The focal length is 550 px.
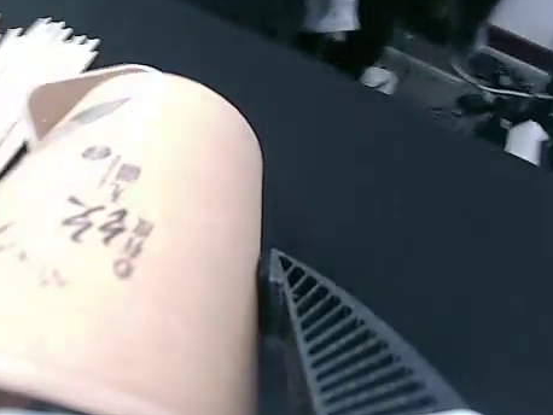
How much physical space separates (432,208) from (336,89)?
5.78 inches

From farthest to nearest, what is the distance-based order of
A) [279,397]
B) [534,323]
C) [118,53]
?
[118,53] > [534,323] > [279,397]

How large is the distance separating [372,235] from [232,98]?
0.583ft

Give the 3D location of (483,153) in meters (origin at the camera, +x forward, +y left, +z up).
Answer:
(0.514, -0.196, 0.051)

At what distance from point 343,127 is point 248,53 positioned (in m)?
0.12

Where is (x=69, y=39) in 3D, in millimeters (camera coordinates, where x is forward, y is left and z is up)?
(499, 189, 154)

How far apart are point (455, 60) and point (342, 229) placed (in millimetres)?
1294

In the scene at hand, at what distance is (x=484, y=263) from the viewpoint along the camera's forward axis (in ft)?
1.50

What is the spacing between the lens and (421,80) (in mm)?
1529

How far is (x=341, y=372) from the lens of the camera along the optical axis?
0.09 meters

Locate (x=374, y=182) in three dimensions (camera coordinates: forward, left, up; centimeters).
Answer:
(47.6, -8.6, 2.2)

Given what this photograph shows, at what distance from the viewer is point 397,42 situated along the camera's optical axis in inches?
62.47

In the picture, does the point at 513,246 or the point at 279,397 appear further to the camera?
the point at 513,246

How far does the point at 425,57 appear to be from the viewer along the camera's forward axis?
5.148ft

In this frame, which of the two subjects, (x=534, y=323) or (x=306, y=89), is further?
(x=306, y=89)

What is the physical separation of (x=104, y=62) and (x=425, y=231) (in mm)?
320

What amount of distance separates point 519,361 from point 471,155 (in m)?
0.19

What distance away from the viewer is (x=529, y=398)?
40.8 centimetres

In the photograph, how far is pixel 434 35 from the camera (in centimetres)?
162.0

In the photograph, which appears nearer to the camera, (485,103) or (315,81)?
(315,81)

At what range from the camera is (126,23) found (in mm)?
520

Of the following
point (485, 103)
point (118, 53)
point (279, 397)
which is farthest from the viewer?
point (485, 103)

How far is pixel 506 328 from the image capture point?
432 millimetres
